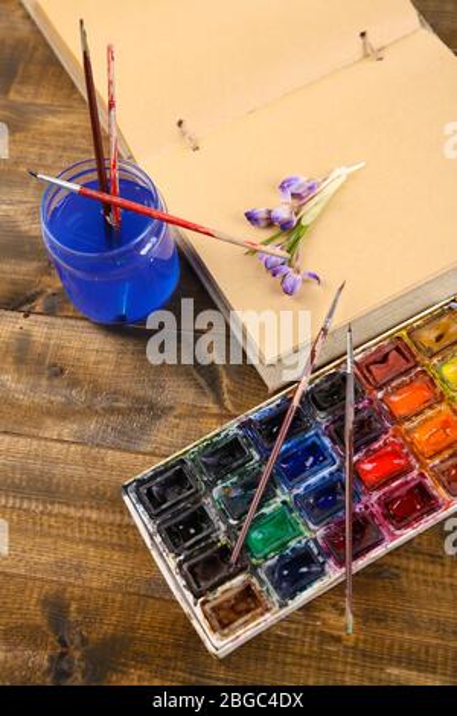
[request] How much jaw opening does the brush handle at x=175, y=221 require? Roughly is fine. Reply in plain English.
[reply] 5 millimetres wide.
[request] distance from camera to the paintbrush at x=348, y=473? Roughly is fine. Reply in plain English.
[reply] 903 millimetres or so.
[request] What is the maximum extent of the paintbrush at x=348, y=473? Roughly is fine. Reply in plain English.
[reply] 178 millimetres or so.
